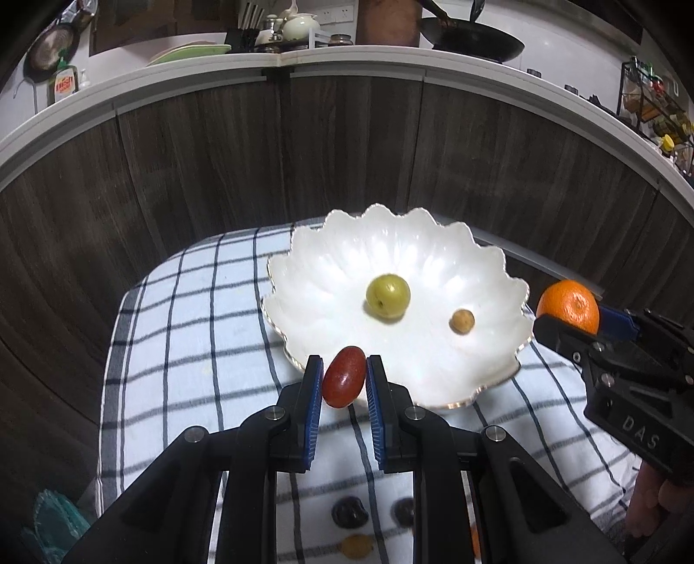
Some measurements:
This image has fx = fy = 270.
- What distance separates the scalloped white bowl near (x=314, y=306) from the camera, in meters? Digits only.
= 0.301
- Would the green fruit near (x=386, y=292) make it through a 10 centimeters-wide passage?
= Yes
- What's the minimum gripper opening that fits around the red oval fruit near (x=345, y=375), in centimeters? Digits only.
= 1.7
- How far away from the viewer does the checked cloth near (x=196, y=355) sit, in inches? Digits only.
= 10.0
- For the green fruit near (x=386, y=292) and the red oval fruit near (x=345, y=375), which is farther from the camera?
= green fruit
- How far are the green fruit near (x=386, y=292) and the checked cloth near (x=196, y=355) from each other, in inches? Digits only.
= 8.6
